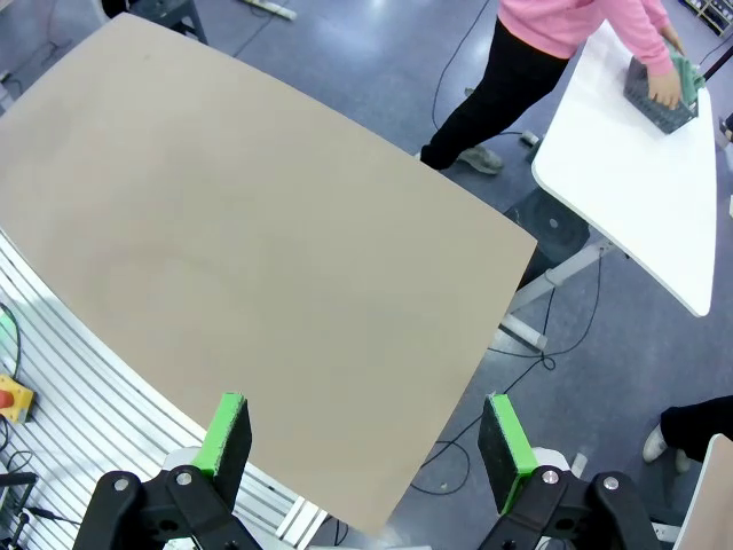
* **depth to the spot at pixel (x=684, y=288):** 79.2 centimeters
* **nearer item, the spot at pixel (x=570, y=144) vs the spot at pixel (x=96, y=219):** The spot at pixel (x=96, y=219)
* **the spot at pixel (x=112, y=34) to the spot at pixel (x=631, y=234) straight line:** 136.2 centimeters
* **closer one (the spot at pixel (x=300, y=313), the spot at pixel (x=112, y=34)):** The spot at pixel (x=300, y=313)
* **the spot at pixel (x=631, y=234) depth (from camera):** 81.4 centimeters
